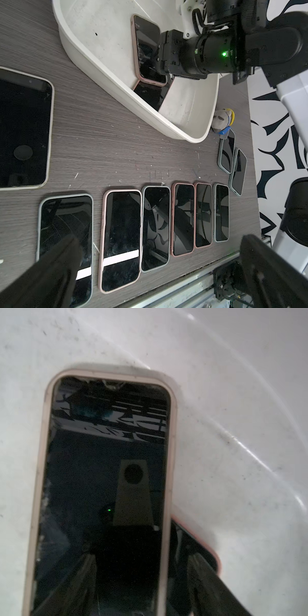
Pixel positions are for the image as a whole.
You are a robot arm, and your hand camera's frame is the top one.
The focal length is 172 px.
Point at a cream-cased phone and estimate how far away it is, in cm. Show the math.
Pixel: (13, 128)
Edge pixels: (8, 190), (19, 71)
Size in the image = sqrt((19 - 8)^2 + (190 - 71)^2) = 120 px
Physical size ≈ 15.7 cm
Depth = focal length * physical size / size in the image = 172 * 15.7 / 120 = 22.5 cm
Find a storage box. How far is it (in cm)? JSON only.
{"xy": [98, 40], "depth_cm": 33.5}
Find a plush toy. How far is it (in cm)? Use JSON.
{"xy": [224, 120], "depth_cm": 50.7}
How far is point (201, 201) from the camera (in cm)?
45.6
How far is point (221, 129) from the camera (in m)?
0.52
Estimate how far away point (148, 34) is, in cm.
40.9
